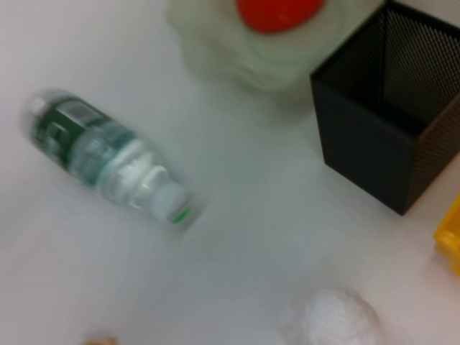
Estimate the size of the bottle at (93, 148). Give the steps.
Actual span ≈ 17.7 cm
Endpoints: (27, 107), (198, 214)
Span in pixels = √((198 − 27)² + (214 − 107)²) = 202 px
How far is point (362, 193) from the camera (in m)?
0.324
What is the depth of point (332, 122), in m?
0.276
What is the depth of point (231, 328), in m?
0.303
